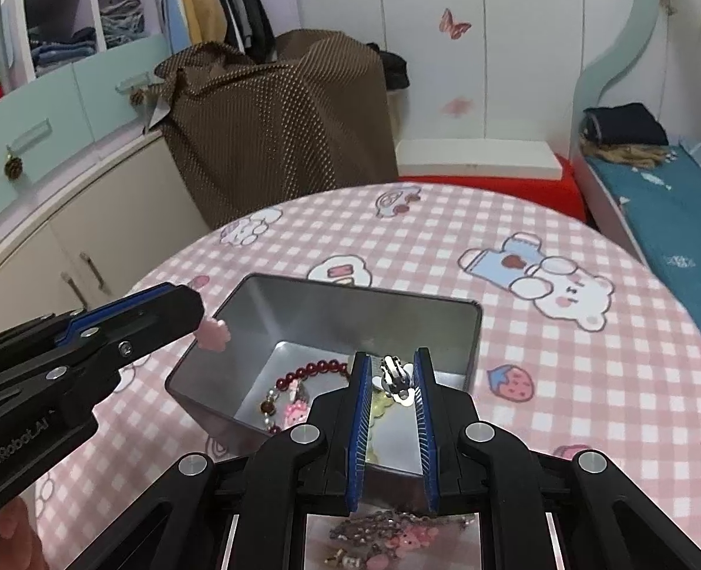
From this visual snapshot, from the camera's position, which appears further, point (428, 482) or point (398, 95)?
point (398, 95)

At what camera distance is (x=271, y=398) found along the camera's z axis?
23.0 cm

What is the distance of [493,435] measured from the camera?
0.242ft

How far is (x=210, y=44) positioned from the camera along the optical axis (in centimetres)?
92.5

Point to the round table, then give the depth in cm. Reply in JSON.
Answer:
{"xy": [601, 358], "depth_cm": 20.0}

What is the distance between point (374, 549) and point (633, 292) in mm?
269

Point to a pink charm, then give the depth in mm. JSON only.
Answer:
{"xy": [293, 411], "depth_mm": 217}

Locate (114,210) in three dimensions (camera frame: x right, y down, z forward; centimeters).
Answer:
(-59.7, -17.9, 75.8)

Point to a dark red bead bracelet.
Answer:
(314, 369)

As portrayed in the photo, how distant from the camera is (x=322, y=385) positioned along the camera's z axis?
0.760 ft

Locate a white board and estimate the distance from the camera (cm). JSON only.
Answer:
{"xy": [484, 164], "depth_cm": 118.9}

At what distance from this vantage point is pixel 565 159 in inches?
51.23

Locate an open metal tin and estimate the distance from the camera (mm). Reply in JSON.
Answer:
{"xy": [337, 311], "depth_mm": 219}

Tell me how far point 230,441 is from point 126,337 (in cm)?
10.1

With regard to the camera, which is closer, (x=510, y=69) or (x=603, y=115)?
(x=603, y=115)

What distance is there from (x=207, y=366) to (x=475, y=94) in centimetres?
147.5

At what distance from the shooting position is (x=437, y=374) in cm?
21.9

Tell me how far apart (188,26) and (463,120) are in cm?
112.9

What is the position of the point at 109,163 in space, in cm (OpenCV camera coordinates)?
(-61.3, -29.4, 72.8)

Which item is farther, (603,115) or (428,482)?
(603,115)

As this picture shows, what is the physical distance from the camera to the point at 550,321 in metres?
0.235

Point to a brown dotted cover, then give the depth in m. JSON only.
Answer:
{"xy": [278, 123], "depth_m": 0.766}

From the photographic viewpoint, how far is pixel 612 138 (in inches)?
37.56
